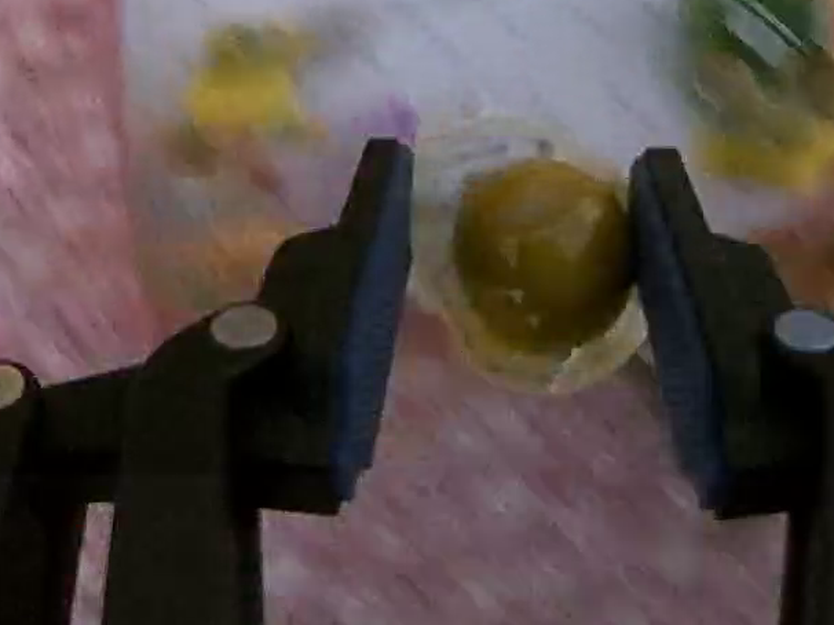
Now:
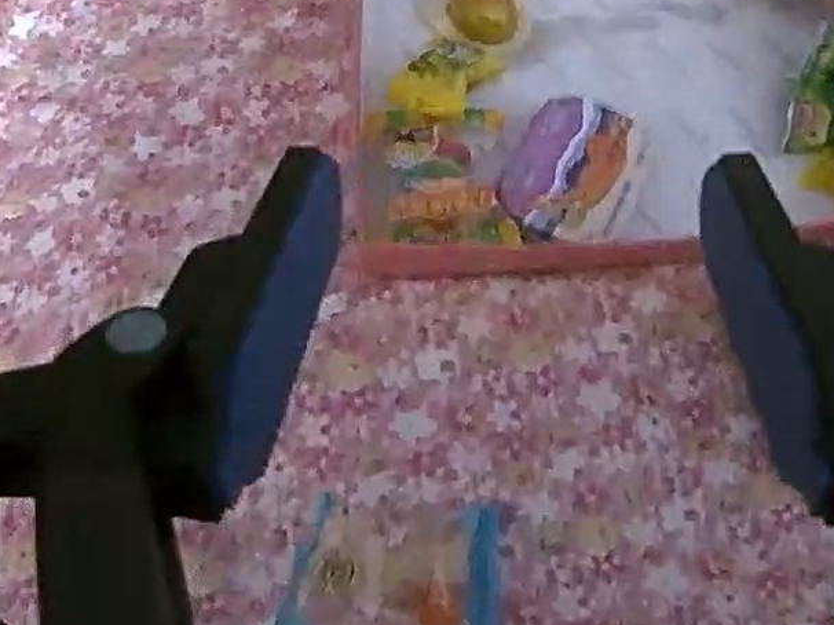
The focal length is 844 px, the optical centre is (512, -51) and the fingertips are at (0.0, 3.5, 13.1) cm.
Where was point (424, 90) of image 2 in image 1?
[221, 103]
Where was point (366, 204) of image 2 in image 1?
[150, 257]
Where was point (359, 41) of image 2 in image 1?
[123, 55]
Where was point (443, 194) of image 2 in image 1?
[247, 234]
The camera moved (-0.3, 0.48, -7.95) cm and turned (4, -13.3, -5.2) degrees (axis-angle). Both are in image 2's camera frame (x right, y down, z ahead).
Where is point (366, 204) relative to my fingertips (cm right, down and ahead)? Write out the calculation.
Match in image 1: (150, 257)
Lens distortion: too large to triangulate
Depth by eye ≈ 27.6 cm
Right of the camera ≈ -5.0 cm
Down from the camera ≈ 8.7 cm
Offset = (right, down, depth) − fingertips = (-5.0, 8.7, 27.6) − (0.0, 3.5, 13.1) = (-5.0, 5.2, 14.5) cm
Between the fingers? no
